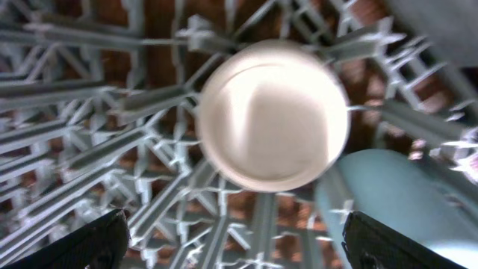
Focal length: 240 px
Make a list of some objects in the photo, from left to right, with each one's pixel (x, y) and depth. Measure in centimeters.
white cup: [272, 116], 8.6 cm
light blue cup: [385, 185], 13.1 cm

